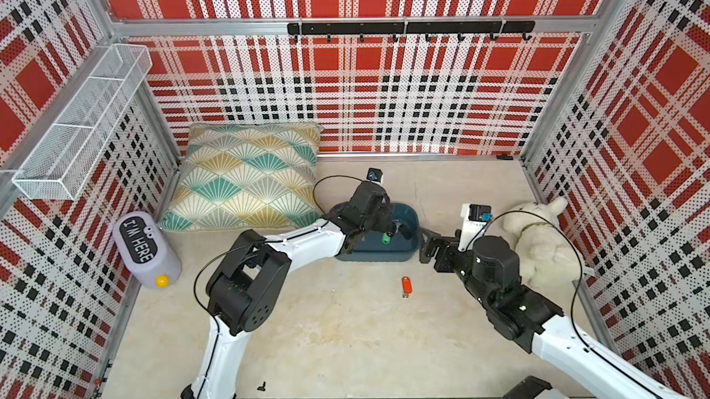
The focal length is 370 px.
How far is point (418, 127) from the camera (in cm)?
123.0
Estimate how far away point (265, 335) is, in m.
0.87
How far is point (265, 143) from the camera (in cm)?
104.8
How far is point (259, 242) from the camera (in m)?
0.57
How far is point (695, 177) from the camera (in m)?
0.69
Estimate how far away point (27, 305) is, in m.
0.68
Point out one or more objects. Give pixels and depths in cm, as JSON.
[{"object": "black hook rail", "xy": [493, 28], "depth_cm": 90.1}, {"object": "lavender I'm here jug", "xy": [151, 259], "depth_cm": 87.6}, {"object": "white wire mesh shelf", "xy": [58, 162], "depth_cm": 70.3}]
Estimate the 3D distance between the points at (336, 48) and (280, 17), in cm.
16.3
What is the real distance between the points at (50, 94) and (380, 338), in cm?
87.2
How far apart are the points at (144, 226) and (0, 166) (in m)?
0.34
